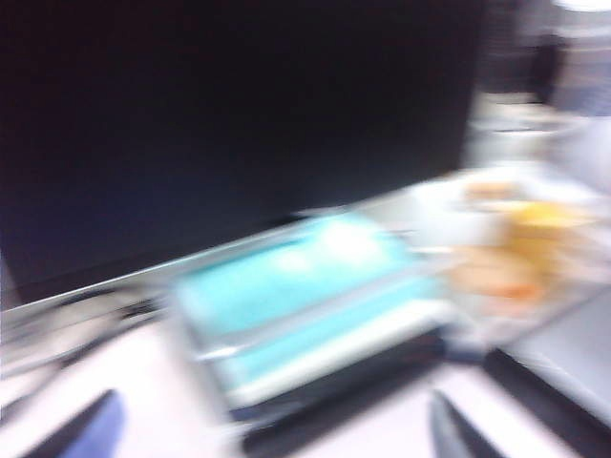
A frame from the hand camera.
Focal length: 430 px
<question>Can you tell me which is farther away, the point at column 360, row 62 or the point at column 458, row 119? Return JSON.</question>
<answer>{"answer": "point at column 458, row 119"}</answer>
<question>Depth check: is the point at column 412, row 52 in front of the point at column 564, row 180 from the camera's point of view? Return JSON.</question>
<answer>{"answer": true}</answer>
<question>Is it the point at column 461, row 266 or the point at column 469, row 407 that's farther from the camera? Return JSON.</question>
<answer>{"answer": "point at column 461, row 266"}</answer>
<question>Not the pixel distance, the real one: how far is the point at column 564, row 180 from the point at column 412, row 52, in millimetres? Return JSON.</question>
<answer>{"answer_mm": 438}</answer>
